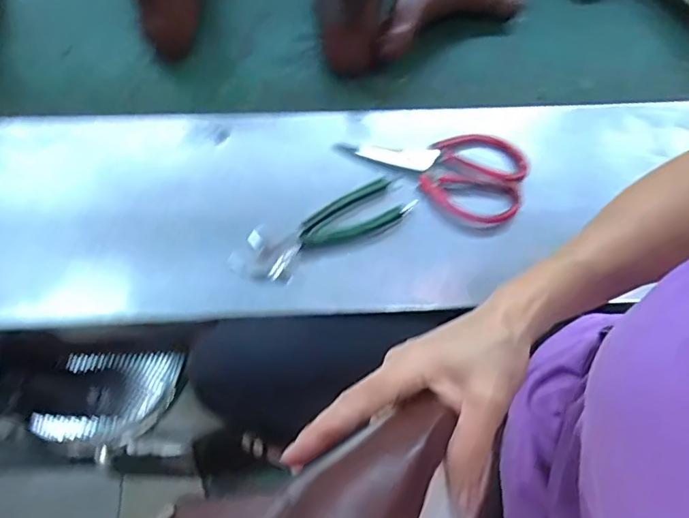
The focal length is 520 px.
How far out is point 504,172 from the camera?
0.552 metres

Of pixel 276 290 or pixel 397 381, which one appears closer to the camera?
pixel 397 381

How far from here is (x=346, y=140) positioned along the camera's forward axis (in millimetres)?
578

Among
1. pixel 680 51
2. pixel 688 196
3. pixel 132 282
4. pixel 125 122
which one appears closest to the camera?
pixel 688 196

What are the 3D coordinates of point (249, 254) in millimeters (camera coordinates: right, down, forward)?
(-97, -4, 531)

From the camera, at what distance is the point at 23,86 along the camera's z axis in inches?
24.56

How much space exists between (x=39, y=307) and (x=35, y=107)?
25.9 cm

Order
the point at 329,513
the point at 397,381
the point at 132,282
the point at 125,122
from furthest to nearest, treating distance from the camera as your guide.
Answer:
the point at 125,122 → the point at 132,282 → the point at 397,381 → the point at 329,513

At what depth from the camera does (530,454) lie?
16.21 inches

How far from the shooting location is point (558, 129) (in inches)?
22.50

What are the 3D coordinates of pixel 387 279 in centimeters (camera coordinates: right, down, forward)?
(4.4, 2.0, 53.0)

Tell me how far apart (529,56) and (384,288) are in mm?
366

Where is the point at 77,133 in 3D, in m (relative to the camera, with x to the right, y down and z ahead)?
(-0.291, -0.137, 0.569)

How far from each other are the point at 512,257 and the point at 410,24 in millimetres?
302

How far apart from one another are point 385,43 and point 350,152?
144 mm

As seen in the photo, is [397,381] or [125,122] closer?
[397,381]

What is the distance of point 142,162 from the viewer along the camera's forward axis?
55.8cm

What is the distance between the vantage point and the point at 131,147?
0.563 meters

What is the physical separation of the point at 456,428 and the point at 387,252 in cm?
27.2

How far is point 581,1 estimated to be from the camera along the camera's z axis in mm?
677

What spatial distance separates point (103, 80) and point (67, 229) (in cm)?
20.0

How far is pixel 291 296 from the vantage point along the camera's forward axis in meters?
0.523

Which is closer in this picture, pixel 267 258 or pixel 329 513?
pixel 329 513
